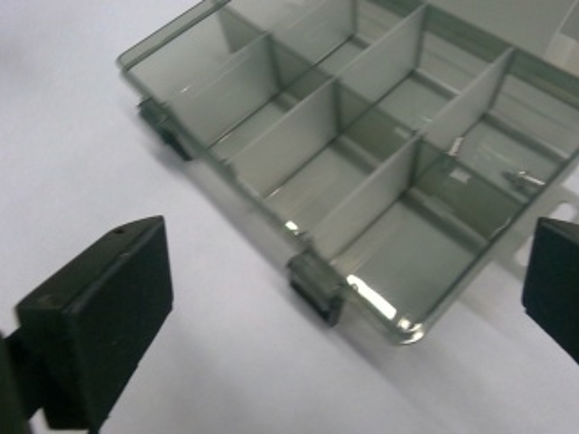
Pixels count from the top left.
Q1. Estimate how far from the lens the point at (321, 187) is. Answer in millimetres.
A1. From the viewpoint of this photo, the point at (321, 187) is 198 mm away.

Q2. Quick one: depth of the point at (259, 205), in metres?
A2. The point at (259, 205) sits 0.154 m from the camera.

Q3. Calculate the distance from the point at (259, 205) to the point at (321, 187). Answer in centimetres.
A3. The straight-line distance between the point at (259, 205) and the point at (321, 187) is 5.3 cm.

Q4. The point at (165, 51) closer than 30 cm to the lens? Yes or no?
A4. yes

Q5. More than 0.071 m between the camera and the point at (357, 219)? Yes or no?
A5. yes

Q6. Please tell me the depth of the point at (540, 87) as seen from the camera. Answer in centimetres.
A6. The depth of the point at (540, 87) is 17.1 cm.

